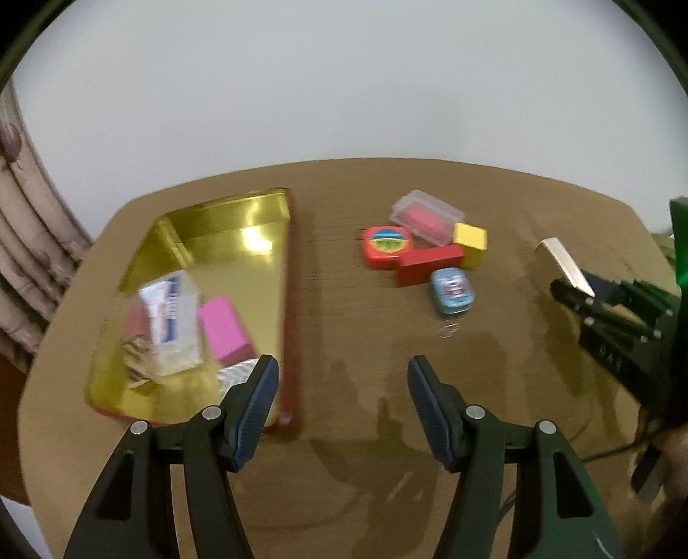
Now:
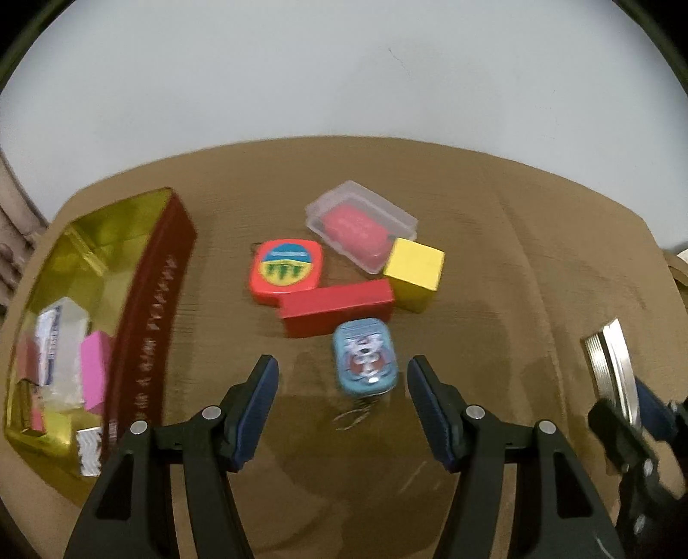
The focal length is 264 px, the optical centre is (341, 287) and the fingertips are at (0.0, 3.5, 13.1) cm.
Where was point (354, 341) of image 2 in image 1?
[444, 279]
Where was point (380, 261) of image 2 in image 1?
[445, 238]
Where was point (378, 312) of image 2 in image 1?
[455, 264]
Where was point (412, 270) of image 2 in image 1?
[469, 239]
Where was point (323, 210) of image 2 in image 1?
[400, 209]
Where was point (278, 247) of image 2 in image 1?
[380, 231]
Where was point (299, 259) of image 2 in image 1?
[396, 237]
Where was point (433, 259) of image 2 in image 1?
[480, 234]
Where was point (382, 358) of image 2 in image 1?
[464, 287]
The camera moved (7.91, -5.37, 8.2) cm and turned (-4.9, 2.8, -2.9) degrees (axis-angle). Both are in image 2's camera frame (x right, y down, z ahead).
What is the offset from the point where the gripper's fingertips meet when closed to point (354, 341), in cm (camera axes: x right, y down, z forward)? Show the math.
Same point in image 1: (444, 279)
Lens distortion: too large to triangulate
Depth ≈ 14.2 cm
Right of the camera = (x - centre x) * depth / focal length = (354 - 341) * 14.2 / 264 = 0.7 cm
Down from the camera = (y - centre y) * depth / focal length = (341 - 287) * 14.2 / 264 = 2.9 cm
Offset = (right, down, depth) - fingertips = (0.7, 2.9, 14.2) - (0.0, 3.5, 13.1) = (0.7, -0.6, 1.1) cm
Between the fingers? maybe
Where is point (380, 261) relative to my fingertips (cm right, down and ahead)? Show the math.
Same point in image 1: (445, 238)
Lens distortion: too large to triangulate
Depth ≈ 18.5 cm
Right of the camera = (x - centre x) * depth / focal length = (380 - 341) * 18.5 / 264 = 2.7 cm
Down from the camera = (y - centre y) * depth / focal length = (261 - 287) * 18.5 / 264 = -1.8 cm
Offset = (right, down, depth) - fingertips = (2.7, -1.8, 18.5) - (0.0, 3.5, 13.1) = (2.7, -5.3, 5.4) cm
Between the fingers? no
